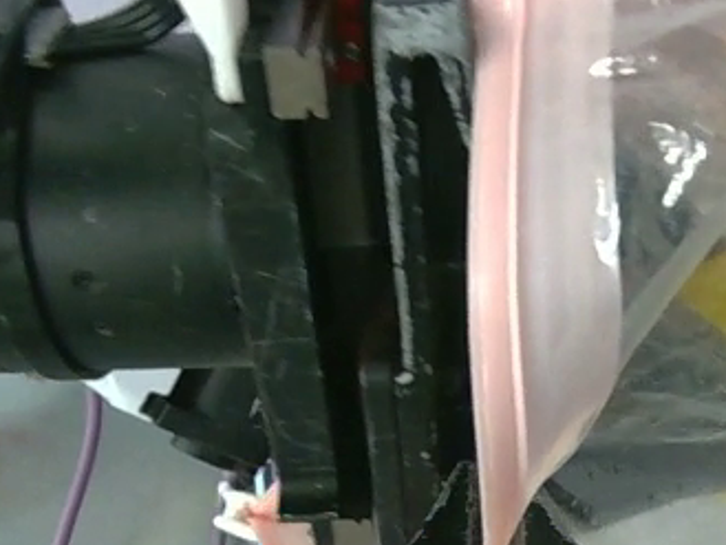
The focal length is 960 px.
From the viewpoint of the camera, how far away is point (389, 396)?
0.14 m

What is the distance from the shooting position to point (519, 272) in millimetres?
117

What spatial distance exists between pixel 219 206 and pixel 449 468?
52mm

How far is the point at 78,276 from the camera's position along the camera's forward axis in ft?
0.49

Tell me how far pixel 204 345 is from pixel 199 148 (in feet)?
0.10

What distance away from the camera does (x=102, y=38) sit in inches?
6.17

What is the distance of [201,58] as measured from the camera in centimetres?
15.3

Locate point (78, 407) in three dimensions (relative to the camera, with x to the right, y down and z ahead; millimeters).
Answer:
(-220, 108, 784)

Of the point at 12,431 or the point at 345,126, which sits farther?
the point at 12,431

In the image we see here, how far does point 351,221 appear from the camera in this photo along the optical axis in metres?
0.14

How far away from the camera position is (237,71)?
0.400ft

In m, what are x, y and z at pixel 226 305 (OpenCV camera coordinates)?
(-0.020, 0.005, 0.150)

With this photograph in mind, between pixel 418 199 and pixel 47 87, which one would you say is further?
pixel 47 87

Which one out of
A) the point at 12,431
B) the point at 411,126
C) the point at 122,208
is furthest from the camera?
the point at 12,431

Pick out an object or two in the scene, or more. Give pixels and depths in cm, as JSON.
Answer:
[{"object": "pink zipper", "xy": [502, 234], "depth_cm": 11.7}]

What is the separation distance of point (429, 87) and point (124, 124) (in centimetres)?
4.9

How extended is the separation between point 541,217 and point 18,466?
0.76m

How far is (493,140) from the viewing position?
120mm
